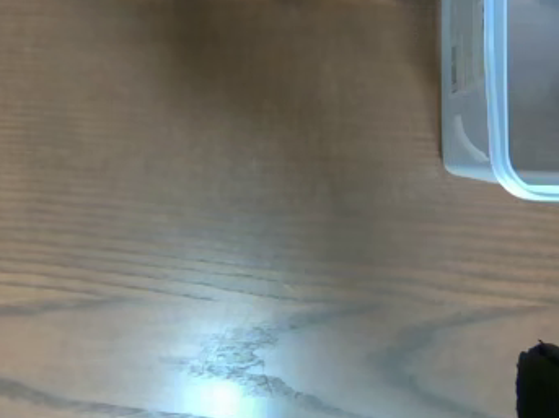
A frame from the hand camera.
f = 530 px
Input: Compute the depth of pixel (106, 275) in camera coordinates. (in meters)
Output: 0.317 metres
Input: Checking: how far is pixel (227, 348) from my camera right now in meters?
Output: 0.323 metres
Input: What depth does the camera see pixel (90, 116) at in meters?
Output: 0.312 metres
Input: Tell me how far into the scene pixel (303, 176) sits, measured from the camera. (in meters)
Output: 0.320 metres
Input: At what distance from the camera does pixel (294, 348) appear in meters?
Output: 0.325 metres
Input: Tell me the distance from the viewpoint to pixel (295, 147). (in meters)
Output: 0.319 metres
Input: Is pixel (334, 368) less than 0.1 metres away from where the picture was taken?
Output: no
